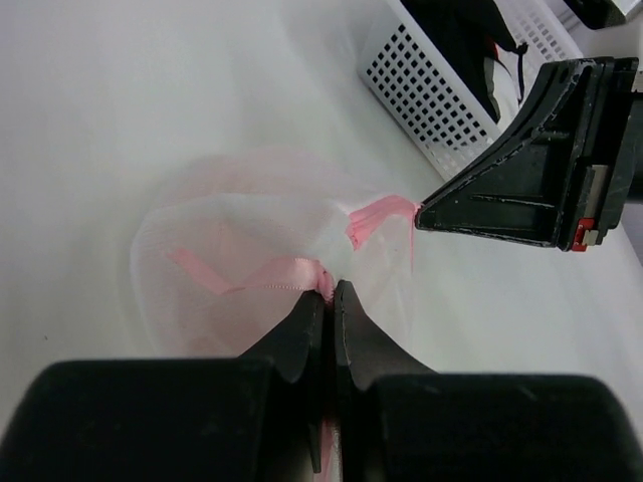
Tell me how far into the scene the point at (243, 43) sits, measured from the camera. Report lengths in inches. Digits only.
15

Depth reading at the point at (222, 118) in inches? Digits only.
13

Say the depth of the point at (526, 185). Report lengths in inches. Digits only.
9

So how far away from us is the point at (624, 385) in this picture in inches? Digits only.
20

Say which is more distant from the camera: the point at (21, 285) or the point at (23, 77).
point at (23, 77)

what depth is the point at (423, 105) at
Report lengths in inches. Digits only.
16

